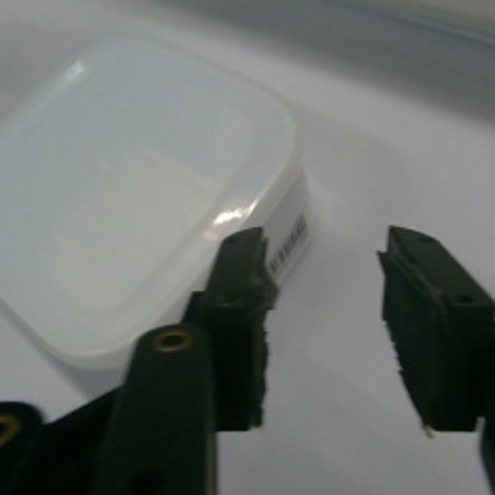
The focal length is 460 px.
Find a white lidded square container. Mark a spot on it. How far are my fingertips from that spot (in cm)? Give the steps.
Where the fingertips would meet: at (322, 266), depth ≈ 11.2 cm
White lidded square container: at (117, 194), depth ≈ 16.0 cm
Forward = object depth - fingertip depth = 16.0 - 11.2 = 4.8 cm
Right of the fingertips ≈ -6.7 cm
Down from the fingertips ≈ -2.2 cm
Straight-line distance = √(forward² + right² + down²) = √(4.8² + (-6.7)² + (-2.2)²) = 8.5 cm
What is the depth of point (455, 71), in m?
0.234
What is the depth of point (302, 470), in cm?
16.7
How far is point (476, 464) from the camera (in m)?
0.156
